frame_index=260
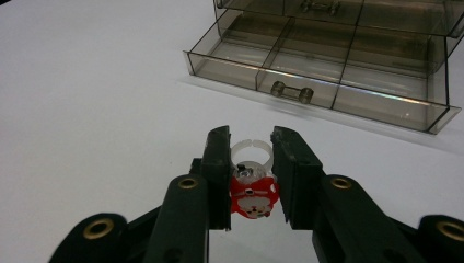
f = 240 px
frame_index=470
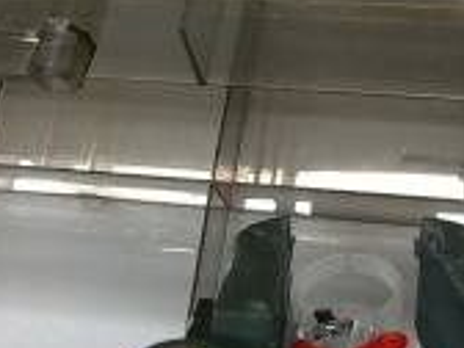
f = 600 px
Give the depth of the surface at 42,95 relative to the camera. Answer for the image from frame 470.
About 18.0 cm

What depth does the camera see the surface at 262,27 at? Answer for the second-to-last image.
About 30.2 cm

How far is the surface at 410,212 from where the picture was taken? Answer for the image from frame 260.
About 14.9 cm

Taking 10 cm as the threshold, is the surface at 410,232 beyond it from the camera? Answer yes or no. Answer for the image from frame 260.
No

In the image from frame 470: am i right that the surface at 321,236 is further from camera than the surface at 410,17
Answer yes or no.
Yes

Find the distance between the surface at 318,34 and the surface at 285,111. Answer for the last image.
About 5.8 cm

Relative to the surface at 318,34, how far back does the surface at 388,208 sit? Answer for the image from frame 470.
About 4.1 cm

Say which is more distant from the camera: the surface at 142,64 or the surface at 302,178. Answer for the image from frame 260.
The surface at 142,64

